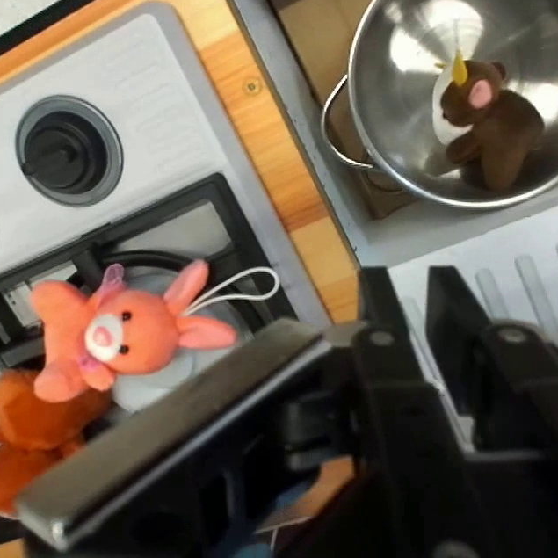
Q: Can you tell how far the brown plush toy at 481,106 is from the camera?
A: 30 centimetres
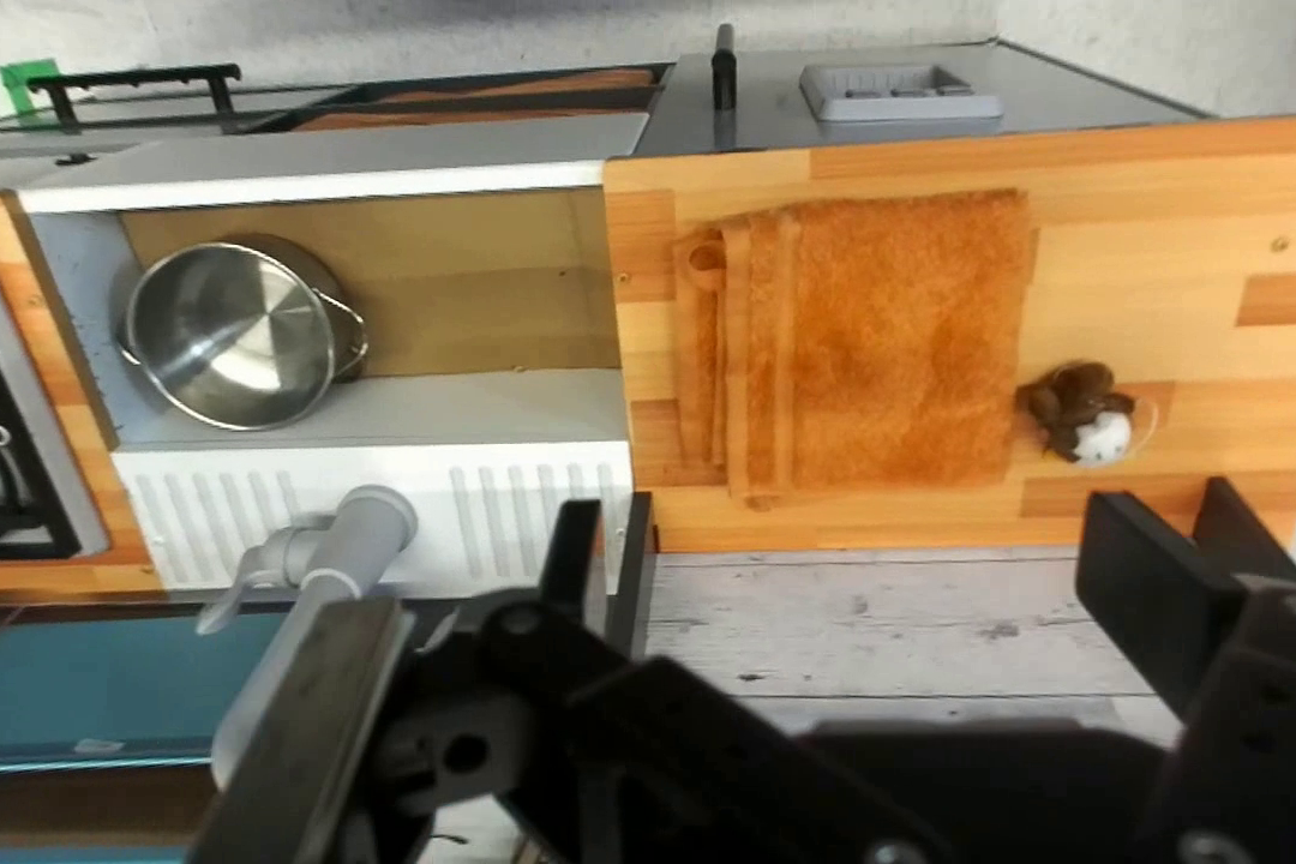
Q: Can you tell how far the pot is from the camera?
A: 56 centimetres
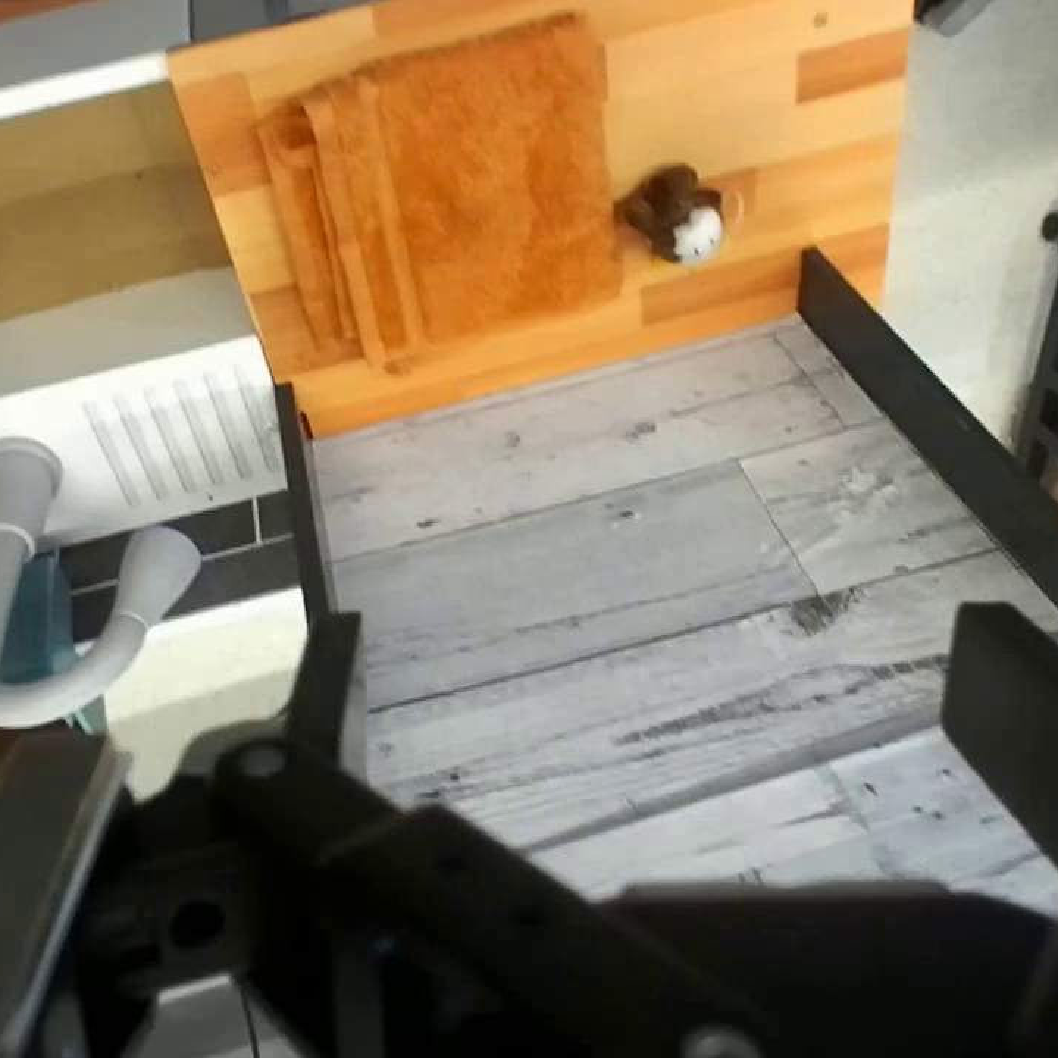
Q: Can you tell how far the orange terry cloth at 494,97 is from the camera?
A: 56 centimetres
